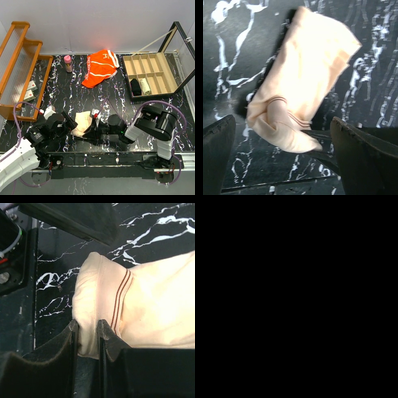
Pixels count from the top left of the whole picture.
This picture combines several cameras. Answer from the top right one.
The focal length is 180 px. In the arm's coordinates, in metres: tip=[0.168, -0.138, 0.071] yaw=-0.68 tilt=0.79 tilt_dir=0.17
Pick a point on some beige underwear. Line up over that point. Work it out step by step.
Beige underwear: pixel (306, 69)
Spot straight below the gripper: (259, 105)
Error right in the image ≈ 0.062 m
Error up in the image ≈ 0.032 m
Image right, in the arm's axes = (cos(yaw), sin(yaw)) = (cos(-0.68), sin(-0.68)) = (0.778, -0.629)
Image up, in the arm's axes = (-sin(yaw), cos(yaw)) = (0.629, 0.778)
Move = error right × image right + error up × image up = 0.062 × (0.778, -0.629) + 0.032 × (0.629, 0.778) = (0.068, -0.014) m
New position = tip + move = (0.168, -0.138) + (0.068, -0.014) = (0.236, -0.152) m
Length of the move = √(0.068² + (-0.014)²) = 0.069 m
Lined up to begin with (within 0.02 m)? 0.069 ≥ 0.02, so no
